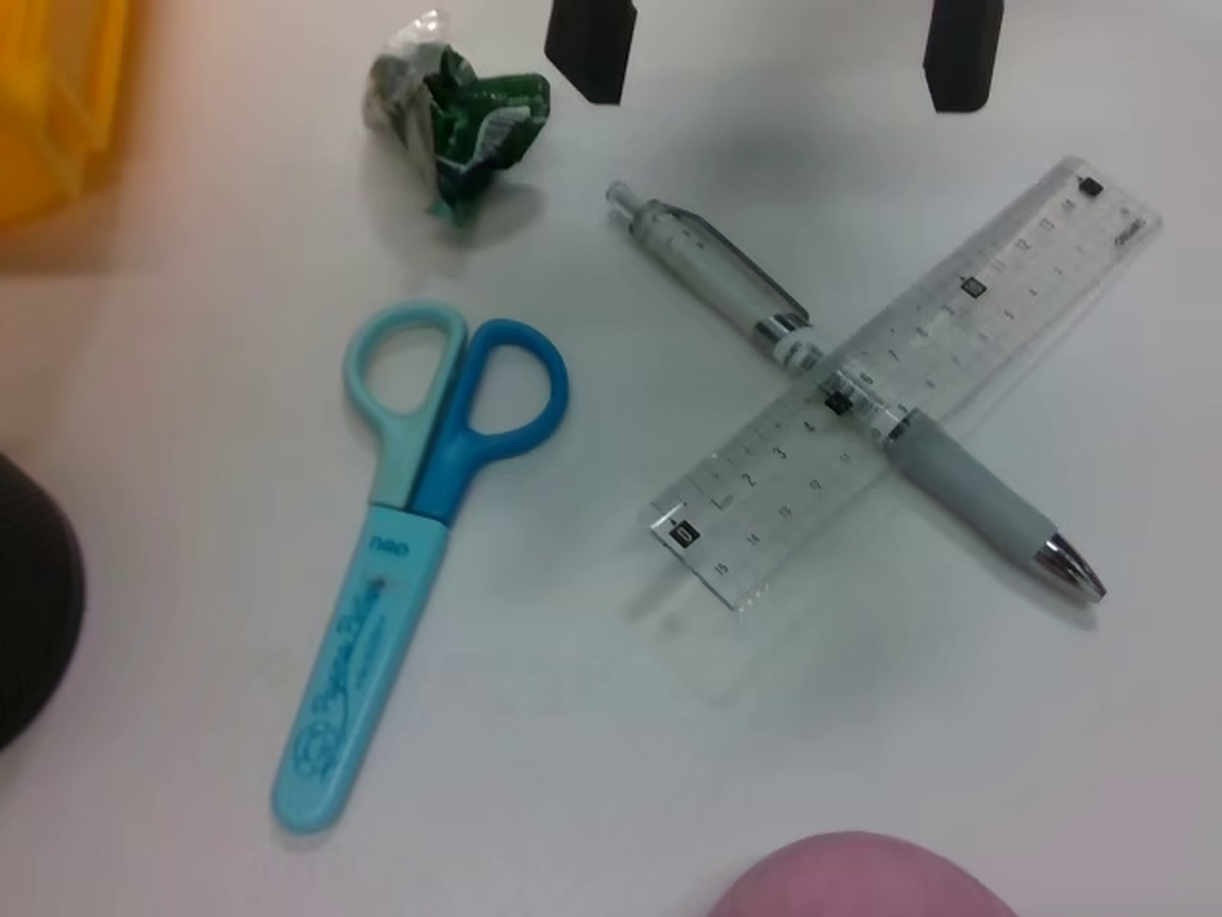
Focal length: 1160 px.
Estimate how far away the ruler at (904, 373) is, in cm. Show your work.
Real span ~ 2.9 cm
Edges: (864, 327), (944, 419)
Span in pixels = sqrt((944 - 864)**2 + (419 - 327)**2) = 122 px
Distance from the camera = focal length * real span / span in pixels = 1160 * 2.9 / 122 = 27.6 cm
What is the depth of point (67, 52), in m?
0.259
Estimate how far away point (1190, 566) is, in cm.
26.0
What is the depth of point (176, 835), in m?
0.238
